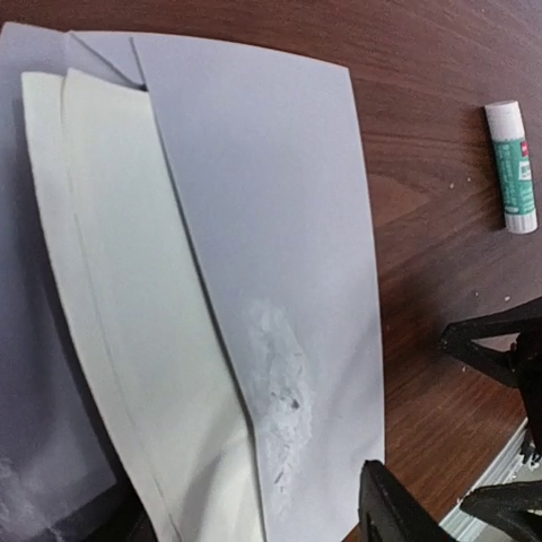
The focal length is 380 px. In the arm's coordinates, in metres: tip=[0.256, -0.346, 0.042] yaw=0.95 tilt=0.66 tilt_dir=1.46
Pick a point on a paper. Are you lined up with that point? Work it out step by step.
Paper: at (163, 386)
Going straight down, the gripper lands at: (218, 433)
Offset right in the image: about -0.017 m
Offset up in the image: about 0.021 m
Image right, in the arm's axes = (cos(yaw), sin(yaw)) = (cos(0.95), sin(0.95)) = (0.582, 0.813)
Image up, in the arm's axes = (-sin(yaw), cos(yaw)) = (-0.813, 0.582)
Move = offset right * image right + offset up * image up = -0.017 * (0.582, 0.813) + 0.021 * (-0.813, 0.582) = (-0.027, -0.002) m
Goal = tip + move = (0.256, -0.346) + (-0.027, -0.002) = (0.229, -0.348) m
Distance to move = sqrt((-0.027)^2 + (-0.002)^2) = 0.027 m
Lined up (within 0.02 m)? 0.027 >= 0.02, so no
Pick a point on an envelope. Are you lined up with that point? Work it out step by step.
Envelope: at (259, 123)
Going straight down, the gripper lands at: (218, 433)
Offset right in the image: about 0.017 m
Offset up in the image: about 0.101 m
Image right, in the arm's axes = (cos(yaw), sin(yaw)) = (cos(0.95), sin(0.95)) = (0.582, 0.813)
Image up, in the arm's axes = (-sin(yaw), cos(yaw)) = (-0.813, 0.582)
Move = offset right * image right + offset up * image up = 0.017 * (0.582, 0.813) + 0.101 * (-0.813, 0.582) = (-0.072, 0.073) m
Goal = tip + move = (0.256, -0.346) + (-0.072, 0.073) = (0.184, -0.273) m
Distance to move = sqrt((-0.072)^2 + 0.073^2) = 0.103 m
Lined up (within 0.02 m)? 0.103 >= 0.02, so no
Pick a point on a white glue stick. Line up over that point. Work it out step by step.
White glue stick: at (501, 113)
Going straight down, the gripper lands at: (218, 433)
Offset right in the image: about 0.185 m
Offset up in the image: about 0.145 m
Image right, in the arm's axes = (cos(yaw), sin(yaw)) = (cos(0.95), sin(0.95)) = (0.582, 0.813)
Image up, in the arm's axes = (-sin(yaw), cos(yaw)) = (-0.813, 0.582)
Move = offset right * image right + offset up * image up = 0.185 * (0.582, 0.813) + 0.145 * (-0.813, 0.582) = (-0.010, 0.235) m
Goal = tip + move = (0.256, -0.346) + (-0.010, 0.235) = (0.246, -0.111) m
Distance to move = sqrt((-0.010)^2 + 0.235^2) = 0.235 m
Lined up before the move (within 0.02 m)? 0.235 >= 0.02, so no
